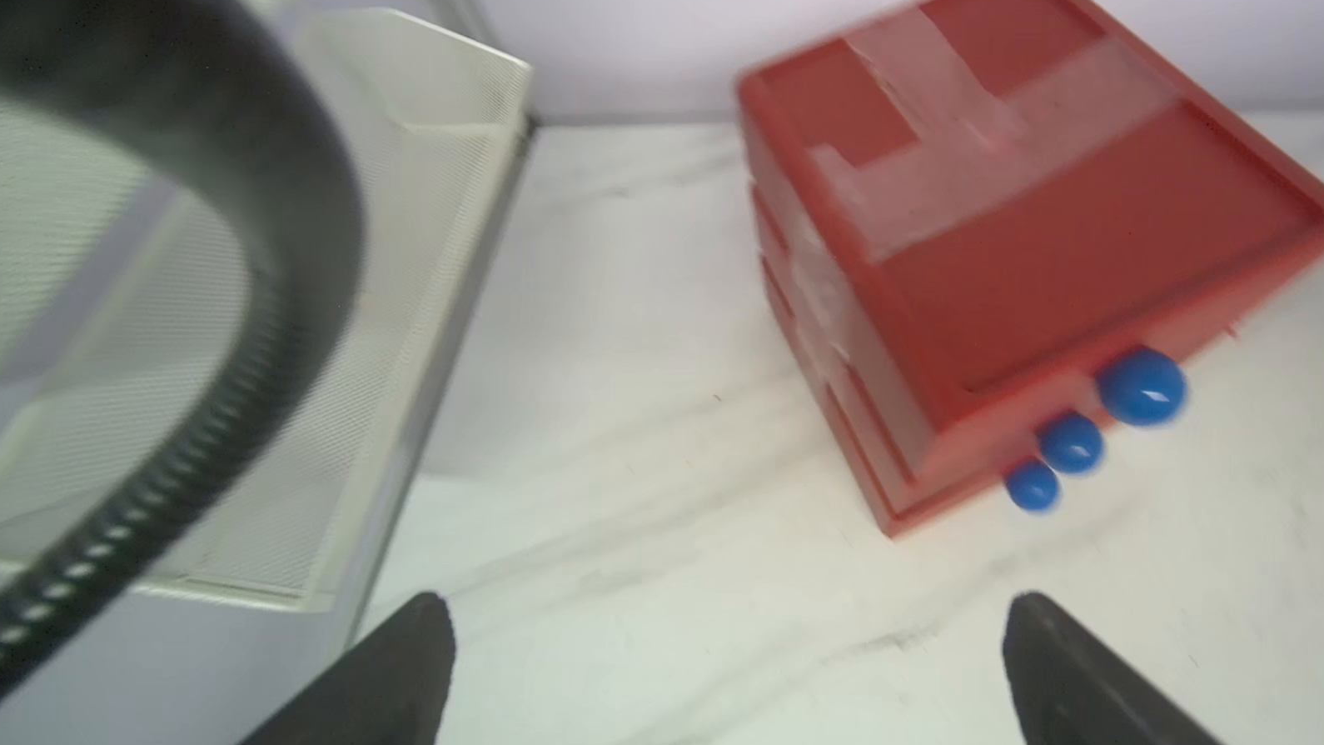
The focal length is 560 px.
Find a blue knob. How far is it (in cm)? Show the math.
Pixel: (1140, 382)
Edge pixels: (1122, 357), (1164, 422)
Size in the image = sqrt((1164 - 1122)^2 + (422 - 357)^2) = 77 px
Real size: about 2.8 cm
Distance from the camera = focal length * real size / size in the image = 560 * 2.8 / 77 = 20.4 cm
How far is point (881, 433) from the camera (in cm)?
27.8
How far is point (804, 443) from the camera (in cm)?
42.6
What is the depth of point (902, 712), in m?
0.340
